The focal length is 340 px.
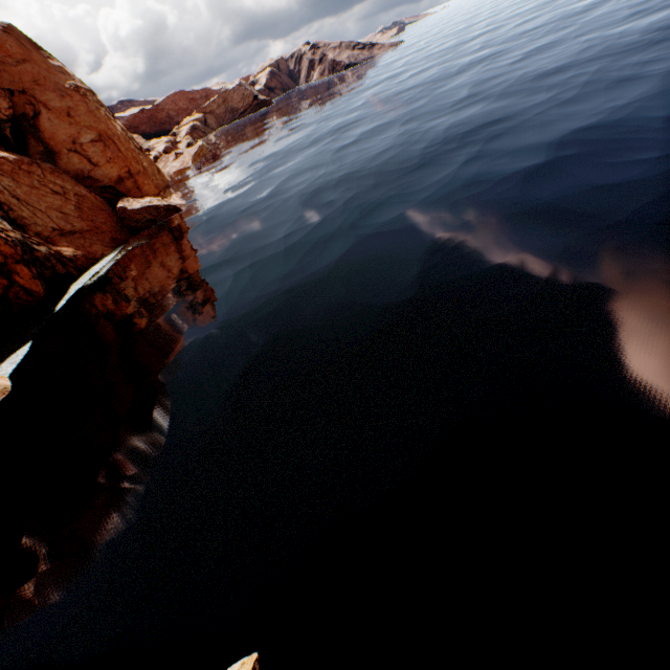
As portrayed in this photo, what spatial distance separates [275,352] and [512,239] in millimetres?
9303

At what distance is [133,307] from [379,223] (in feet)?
46.6

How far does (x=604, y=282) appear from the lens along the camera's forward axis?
9.12 meters

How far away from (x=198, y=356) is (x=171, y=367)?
117 cm

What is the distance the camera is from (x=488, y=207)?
14102mm

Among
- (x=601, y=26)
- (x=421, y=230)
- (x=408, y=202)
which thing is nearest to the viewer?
(x=421, y=230)

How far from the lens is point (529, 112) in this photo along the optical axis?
69.5 feet

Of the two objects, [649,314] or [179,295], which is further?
[179,295]

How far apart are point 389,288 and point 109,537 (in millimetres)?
10859

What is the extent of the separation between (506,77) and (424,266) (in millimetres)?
28997

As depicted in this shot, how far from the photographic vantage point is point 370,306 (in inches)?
465

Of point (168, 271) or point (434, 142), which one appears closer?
point (168, 271)

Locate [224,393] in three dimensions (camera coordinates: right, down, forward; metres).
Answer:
(-3.60, 1.89, 10.91)

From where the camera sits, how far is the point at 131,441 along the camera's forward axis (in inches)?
421

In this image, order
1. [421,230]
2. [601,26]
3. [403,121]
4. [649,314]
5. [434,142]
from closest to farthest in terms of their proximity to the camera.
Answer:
[649,314] < [421,230] < [434,142] < [403,121] < [601,26]

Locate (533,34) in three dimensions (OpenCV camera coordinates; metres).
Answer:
(24.78, -37.59, 41.84)

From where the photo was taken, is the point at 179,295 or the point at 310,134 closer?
the point at 179,295

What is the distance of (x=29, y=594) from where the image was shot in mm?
7883

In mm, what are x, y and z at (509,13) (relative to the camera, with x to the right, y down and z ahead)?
(36389, -67206, 69938)

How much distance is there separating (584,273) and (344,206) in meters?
13.3

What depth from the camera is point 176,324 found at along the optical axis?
15.6 metres

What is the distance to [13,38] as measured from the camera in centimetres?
3244

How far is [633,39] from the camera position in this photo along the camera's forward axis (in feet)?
83.8
